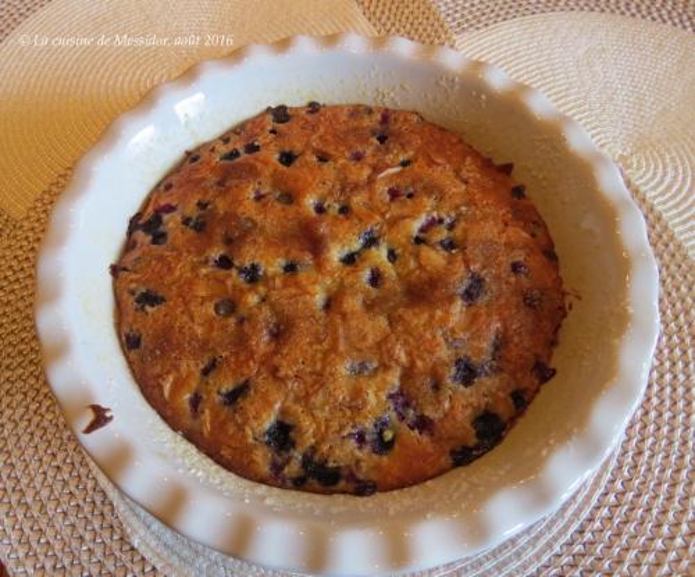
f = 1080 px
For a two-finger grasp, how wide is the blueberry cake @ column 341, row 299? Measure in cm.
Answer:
20.3 cm
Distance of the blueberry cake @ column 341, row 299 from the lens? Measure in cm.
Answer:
48.6 cm
